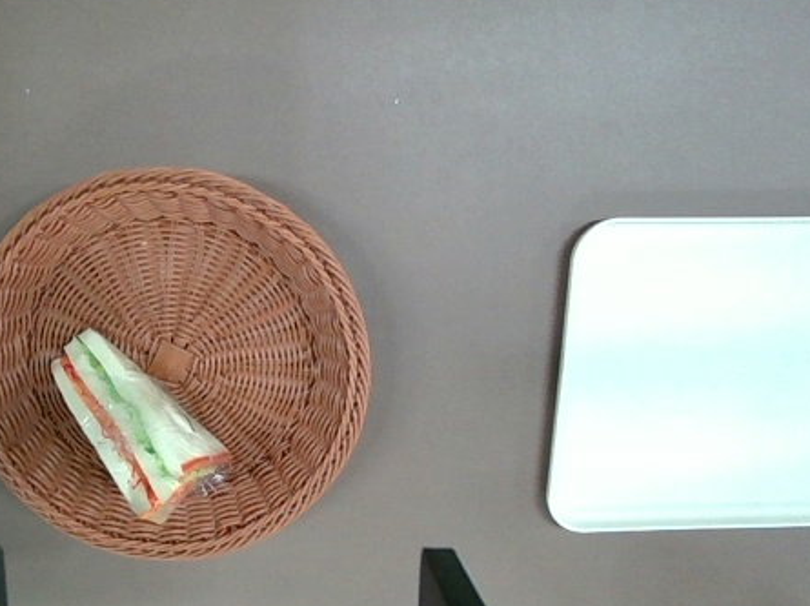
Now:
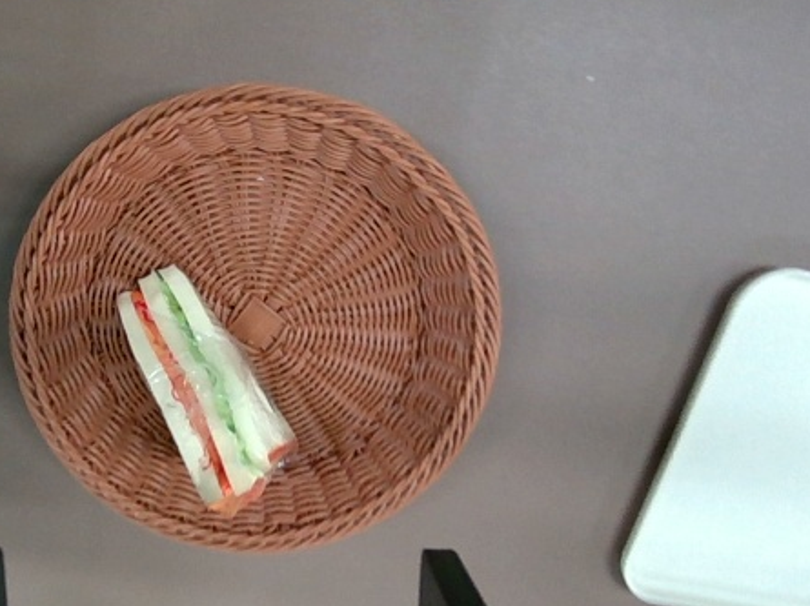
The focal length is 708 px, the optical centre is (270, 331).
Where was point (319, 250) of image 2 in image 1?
[205, 290]
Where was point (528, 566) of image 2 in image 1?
[467, 524]
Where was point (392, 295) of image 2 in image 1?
[277, 314]
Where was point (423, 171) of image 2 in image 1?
[264, 210]
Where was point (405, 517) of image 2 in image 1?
[345, 502]
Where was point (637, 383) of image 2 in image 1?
[514, 342]
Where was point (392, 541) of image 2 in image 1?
[344, 526]
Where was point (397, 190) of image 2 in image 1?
[253, 228]
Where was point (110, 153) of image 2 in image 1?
[12, 251]
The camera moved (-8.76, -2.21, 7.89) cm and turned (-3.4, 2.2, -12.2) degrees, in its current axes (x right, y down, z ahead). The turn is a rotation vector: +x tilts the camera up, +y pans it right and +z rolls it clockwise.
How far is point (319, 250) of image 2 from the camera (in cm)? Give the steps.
Match in image 1: (205, 290)
Lens distortion: small
Corrected for the turn = (205, 290) rotated by (3.4, -2.2, 12.2) degrees = (192, 232)
Disparity in x = 192 - 319 = -127 px
Pixels from centre = 192 - 270 = -78 px
Depth = (focal length * move right - pixels from centre * move ahead) / disparity = (708 * (-8.76) - (-78) * 7.89) / (-127) = (-6202.08 - (-615.42)) / (-127) = -5586.66 / (-127) = 44.0 cm
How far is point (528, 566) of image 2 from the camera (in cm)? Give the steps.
Match in image 1: (467, 524)
Lens distortion: small
Corrected for the turn = (467, 524) rotated by (3.4, -2.2, 12.2) degrees = (396, 512)
Disparity in x = 396 - 528 = -132 px
Pixels from centre = 396 - 270 = 126 px
Depth = (focal length * move right - pixels from centre * move ahead) / disparity = (708 * (-8.76) - 126 * 7.89) / (-132) = (-6202.08 - 994.14) / (-132) = -7196.22 / (-132) = 54.5 cm
